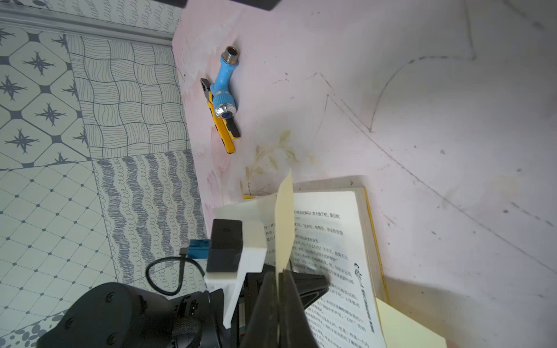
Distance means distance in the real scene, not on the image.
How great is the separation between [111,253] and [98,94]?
42.7 cm

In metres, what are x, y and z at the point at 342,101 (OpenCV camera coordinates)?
(0.064, -0.061, 0.186)

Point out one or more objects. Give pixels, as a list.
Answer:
- pale yellow sticky note (285, 224)

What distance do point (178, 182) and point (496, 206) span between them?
0.727 meters

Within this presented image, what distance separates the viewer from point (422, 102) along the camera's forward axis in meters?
0.137

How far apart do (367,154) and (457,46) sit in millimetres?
85

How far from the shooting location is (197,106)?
520 mm

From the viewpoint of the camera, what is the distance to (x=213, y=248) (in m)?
0.146

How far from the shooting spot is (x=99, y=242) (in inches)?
21.72

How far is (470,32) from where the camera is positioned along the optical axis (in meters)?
0.114

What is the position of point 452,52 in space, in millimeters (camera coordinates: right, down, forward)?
(110, -68, 121)

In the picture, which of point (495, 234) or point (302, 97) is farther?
point (302, 97)

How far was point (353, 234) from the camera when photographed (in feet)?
0.604

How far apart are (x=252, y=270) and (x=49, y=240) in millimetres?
651

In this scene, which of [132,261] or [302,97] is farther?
[132,261]

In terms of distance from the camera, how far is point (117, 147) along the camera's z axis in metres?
0.575

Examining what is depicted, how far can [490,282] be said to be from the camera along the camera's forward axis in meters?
0.125

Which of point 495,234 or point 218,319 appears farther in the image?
point 218,319
